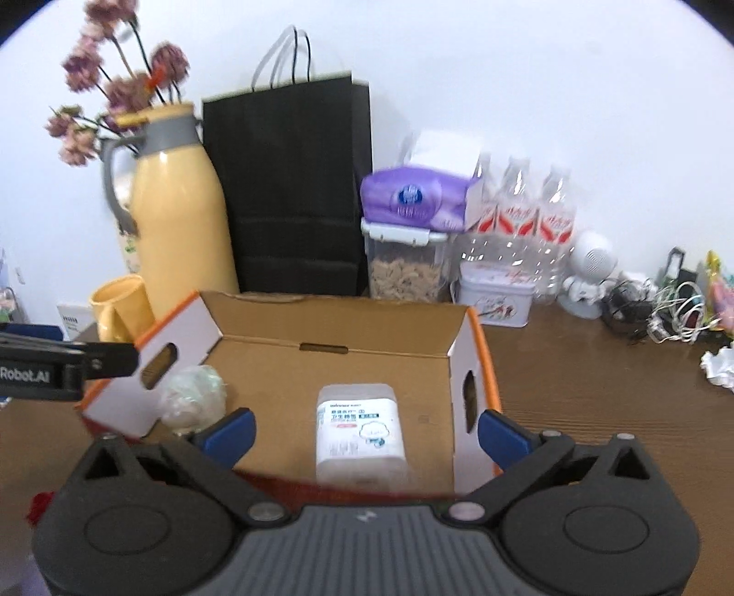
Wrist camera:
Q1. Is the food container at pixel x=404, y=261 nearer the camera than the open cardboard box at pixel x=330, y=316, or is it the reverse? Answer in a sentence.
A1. Between the food container at pixel x=404, y=261 and the open cardboard box at pixel x=330, y=316, the one more in the foreground is the open cardboard box.

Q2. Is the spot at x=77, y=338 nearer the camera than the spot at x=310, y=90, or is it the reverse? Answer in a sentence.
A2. Between the spot at x=77, y=338 and the spot at x=310, y=90, the one more in the foreground is the spot at x=310, y=90.

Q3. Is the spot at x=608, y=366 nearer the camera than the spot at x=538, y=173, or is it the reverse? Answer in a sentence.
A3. Between the spot at x=608, y=366 and the spot at x=538, y=173, the one more in the foreground is the spot at x=608, y=366.

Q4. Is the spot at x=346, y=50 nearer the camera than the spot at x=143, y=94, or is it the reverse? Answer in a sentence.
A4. Between the spot at x=346, y=50 and the spot at x=143, y=94, the one more in the foreground is the spot at x=143, y=94.

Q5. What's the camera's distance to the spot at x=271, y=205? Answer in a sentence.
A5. From the look of it, the spot at x=271, y=205 is 18.1in from the camera.

